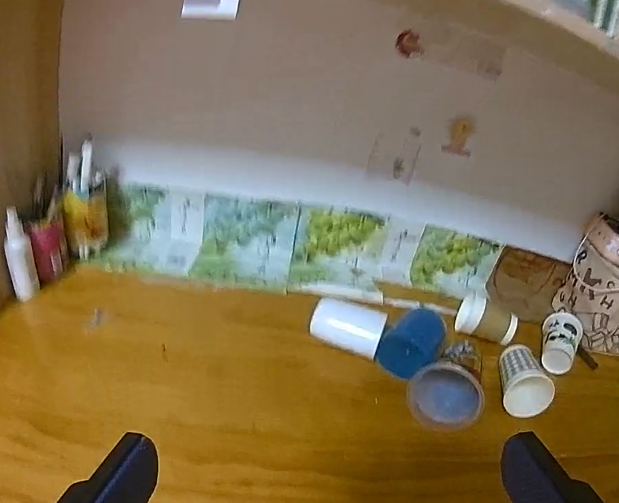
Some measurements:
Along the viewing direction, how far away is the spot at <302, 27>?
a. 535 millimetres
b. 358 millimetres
a
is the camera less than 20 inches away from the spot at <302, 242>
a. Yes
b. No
b
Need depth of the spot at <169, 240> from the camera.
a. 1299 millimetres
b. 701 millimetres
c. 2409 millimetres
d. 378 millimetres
b
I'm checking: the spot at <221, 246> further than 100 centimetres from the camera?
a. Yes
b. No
b
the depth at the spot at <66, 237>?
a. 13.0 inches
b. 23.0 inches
b
